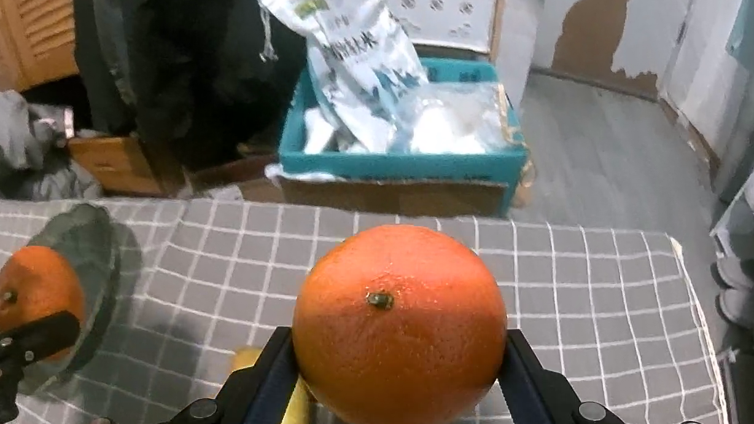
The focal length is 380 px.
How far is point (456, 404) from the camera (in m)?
0.09
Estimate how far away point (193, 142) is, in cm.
76.8
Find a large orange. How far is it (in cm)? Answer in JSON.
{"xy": [398, 329], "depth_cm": 8.8}
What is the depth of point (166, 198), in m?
0.89
